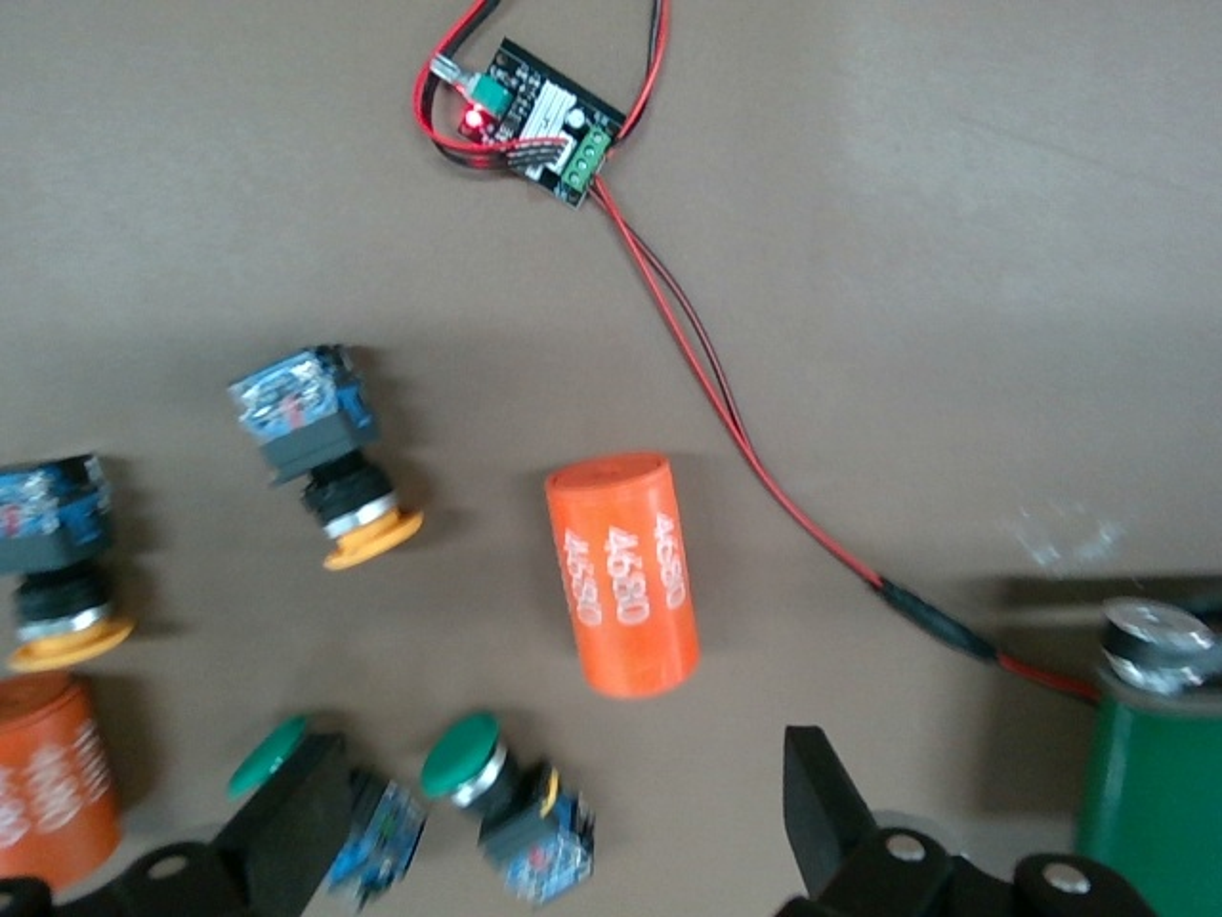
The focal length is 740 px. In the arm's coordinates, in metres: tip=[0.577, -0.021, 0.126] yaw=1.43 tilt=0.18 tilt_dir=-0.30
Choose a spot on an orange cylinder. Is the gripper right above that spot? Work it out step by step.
Orange cylinder: pixel (613, 505)
Where the gripper would land: (595, 572)
Offset right in the image ~ 0.007 m
Offset up in the image ~ 0.024 m
Image right, in the arm's axes = (cos(yaw), sin(yaw)) = (cos(1.43), sin(1.43)) = (0.140, 0.990)
Image up, in the arm's axes = (-sin(yaw), cos(yaw)) = (-0.990, 0.140)
Move = offset right * image right + offset up * image up = 0.007 * (0.140, 0.990) + 0.024 * (-0.990, 0.140) = (-0.023, 0.010) m
Goal = tip + move = (0.577, -0.021) + (-0.023, 0.010) = (0.554, -0.011) m
Distance to move = sqrt((-0.023)**2 + 0.010**2) = 0.025 m
Lined up (within 0.02 m)? 0.025 >= 0.02, so no
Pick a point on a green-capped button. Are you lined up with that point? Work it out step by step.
Green-capped button: pixel (464, 749)
Where the gripper would land: (595, 572)
Offset right in the image ~ -0.057 m
Offset up in the image ~ -0.088 m
Image right, in the arm's axes = (cos(yaw), sin(yaw)) = (cos(1.43), sin(1.43)) = (0.140, 0.990)
Image up, in the arm's axes = (-sin(yaw), cos(yaw)) = (-0.990, 0.140)
Move = offset right * image right + offset up * image up = -0.057 * (0.140, 0.990) + (-0.088) * (-0.990, 0.140) = (0.079, -0.069) m
Goal = tip + move = (0.577, -0.021) + (0.079, -0.069) = (0.656, -0.090) m
Distance to move = sqrt(0.079**2 + (-0.069)**2) = 0.105 m
Lined up (within 0.02 m)? 0.105 >= 0.02, so no
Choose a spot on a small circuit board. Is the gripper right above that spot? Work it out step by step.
Small circuit board: pixel (545, 104)
Where the gripper would land: (595, 572)
Offset right in the image ~ -0.014 m
Offset up in the image ~ 0.157 m
Image right, in the arm's axes = (cos(yaw), sin(yaw)) = (cos(1.43), sin(1.43)) = (0.140, 0.990)
Image up, in the arm's axes = (-sin(yaw), cos(yaw)) = (-0.990, 0.140)
Move = offset right * image right + offset up * image up = -0.014 * (0.140, 0.990) + 0.157 * (-0.990, 0.140) = (-0.157, 0.008) m
Goal = tip + move = (0.577, -0.021) + (-0.157, 0.008) = (0.420, -0.013) m
Distance to move = sqrt((-0.157)**2 + 0.008**2) = 0.157 m
Lined up (within 0.02 m)? 0.157 >= 0.02, so no
